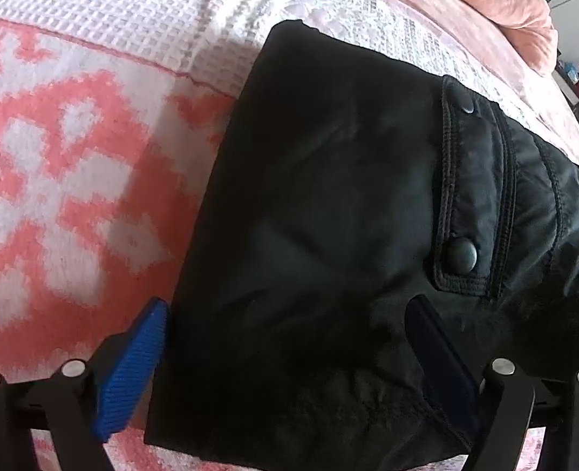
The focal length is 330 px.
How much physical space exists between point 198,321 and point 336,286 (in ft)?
0.175

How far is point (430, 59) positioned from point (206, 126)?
32.8 centimetres

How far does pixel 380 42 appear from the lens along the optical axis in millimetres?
322

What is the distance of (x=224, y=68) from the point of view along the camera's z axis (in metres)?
0.215

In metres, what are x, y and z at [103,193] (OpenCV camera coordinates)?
(-0.098, -0.020, 0.155)

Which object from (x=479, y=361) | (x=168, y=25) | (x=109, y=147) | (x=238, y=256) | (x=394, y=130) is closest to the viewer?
(x=479, y=361)

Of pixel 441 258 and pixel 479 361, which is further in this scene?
pixel 441 258

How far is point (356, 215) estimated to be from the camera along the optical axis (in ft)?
0.426

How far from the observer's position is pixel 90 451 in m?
0.045

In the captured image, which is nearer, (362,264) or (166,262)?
(362,264)

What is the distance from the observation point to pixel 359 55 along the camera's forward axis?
15.8cm

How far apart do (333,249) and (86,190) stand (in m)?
0.130

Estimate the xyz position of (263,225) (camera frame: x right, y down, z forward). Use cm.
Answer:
(-1.0, -0.4, 12.4)

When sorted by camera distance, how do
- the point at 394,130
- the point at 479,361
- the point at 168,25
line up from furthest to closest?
the point at 168,25
the point at 394,130
the point at 479,361

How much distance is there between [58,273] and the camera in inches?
5.22

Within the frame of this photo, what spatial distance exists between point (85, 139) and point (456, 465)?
30.4 centimetres

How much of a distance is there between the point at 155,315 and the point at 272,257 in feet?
0.154

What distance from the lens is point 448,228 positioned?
136mm

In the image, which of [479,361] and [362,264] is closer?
[479,361]

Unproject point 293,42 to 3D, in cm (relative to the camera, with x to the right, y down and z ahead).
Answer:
(0.2, -10.7, 16.3)

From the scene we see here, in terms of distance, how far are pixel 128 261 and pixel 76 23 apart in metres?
0.195

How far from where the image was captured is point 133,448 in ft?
0.370

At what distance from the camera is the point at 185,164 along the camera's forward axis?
7.07 inches
